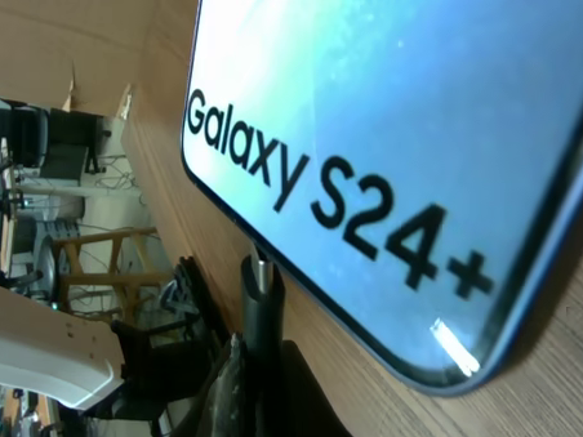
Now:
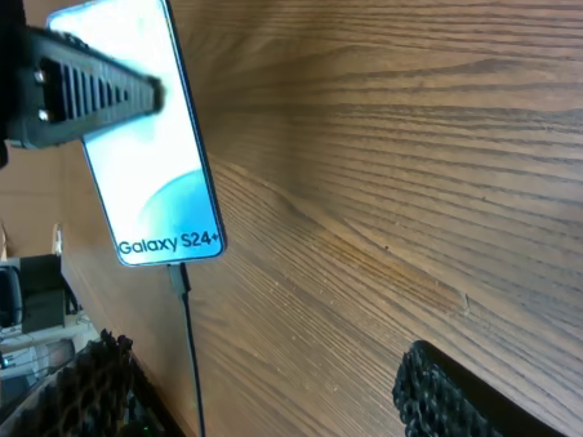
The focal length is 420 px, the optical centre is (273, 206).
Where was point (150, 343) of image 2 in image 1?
[230, 260]
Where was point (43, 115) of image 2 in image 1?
out of view
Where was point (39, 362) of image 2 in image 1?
[50, 210]
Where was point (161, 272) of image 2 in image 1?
hidden
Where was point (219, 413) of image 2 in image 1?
[315, 373]
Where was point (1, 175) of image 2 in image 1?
[85, 11]
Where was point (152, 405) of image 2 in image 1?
[216, 325]
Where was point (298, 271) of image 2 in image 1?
hidden
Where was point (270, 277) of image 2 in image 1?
hidden
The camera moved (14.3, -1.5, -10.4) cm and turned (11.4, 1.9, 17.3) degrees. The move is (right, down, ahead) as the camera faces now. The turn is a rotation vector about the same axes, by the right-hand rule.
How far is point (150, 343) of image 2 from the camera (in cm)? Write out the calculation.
Match in image 1: (230, 260)
Lens distortion: small
With the camera's turn undone = (230, 260) rotated by (-11.4, -1.9, -17.3) degrees = (246, 361)
Parallax in x = 246 - 150 = 96 px
Pixels from centre = 246 - 273 = -27 px
Depth = (focal length * move right - pixels from centre * move ahead) / parallax = (420 * 14.3 - (-27) * (-10.4)) / 96 = (6006 - 280.8) / 96 = 5725.2 / 96 = 59.6 cm
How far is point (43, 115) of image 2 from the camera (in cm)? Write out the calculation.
Match in image 1: out of view, so can't triangulate
Depth by eye ≈ 22.7 cm
